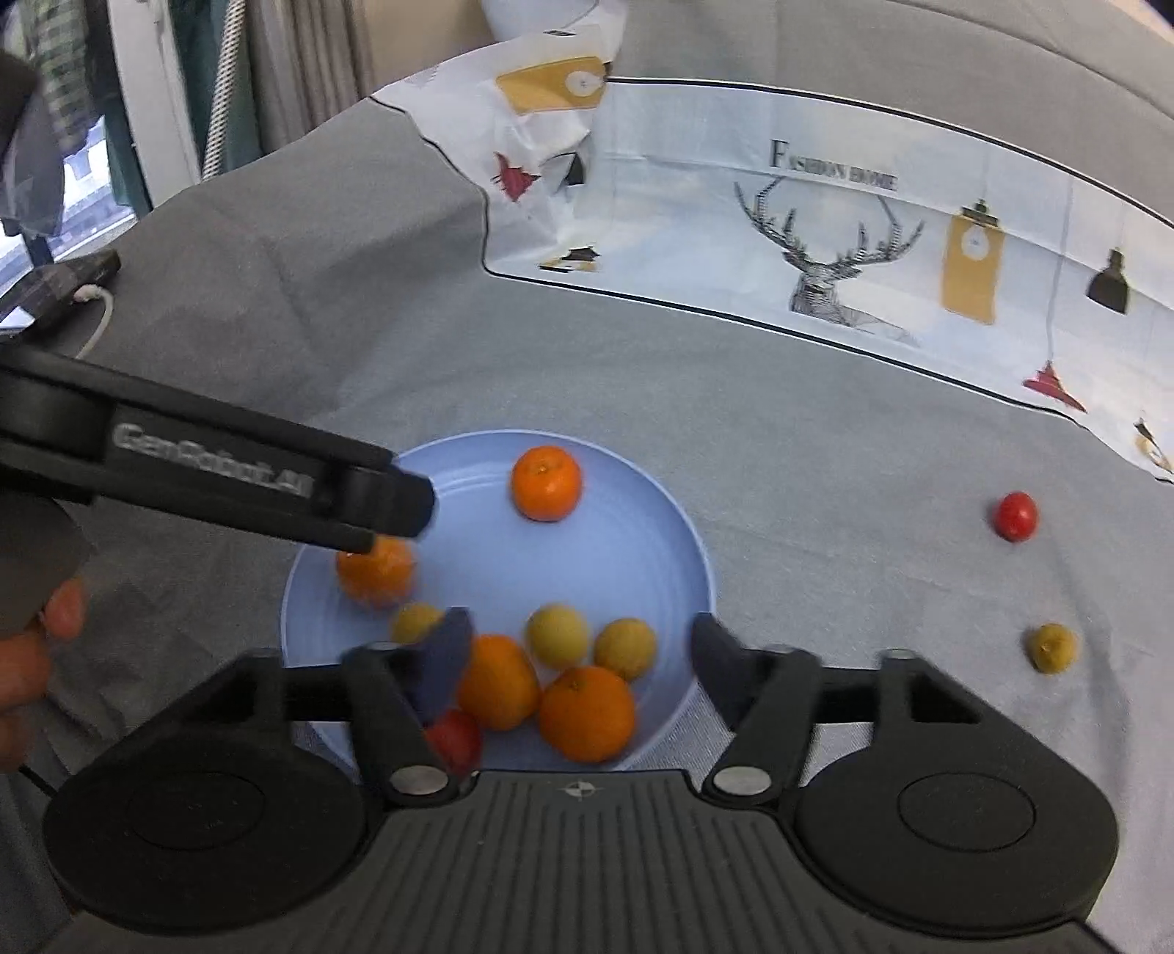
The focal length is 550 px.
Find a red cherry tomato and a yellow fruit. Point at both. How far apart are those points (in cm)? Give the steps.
Red cherry tomato: pixel (1017, 518), depth ~ 25.9 cm
Yellow fruit: pixel (625, 647), depth ~ 21.8 cm
Gap across the image ~ 25.3 cm
Depth gap = 25.9 - 21.8 = 4.1 cm
Total distance = sqrt(gap across the image**2 + depth gap**2) = sqrt(25.3**2 + 4.1**2) = 25.6 cm
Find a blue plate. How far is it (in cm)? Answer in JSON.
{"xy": [629, 555], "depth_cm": 26.6}
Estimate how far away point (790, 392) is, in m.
0.361
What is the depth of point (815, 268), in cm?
46.5
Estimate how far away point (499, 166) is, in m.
0.440
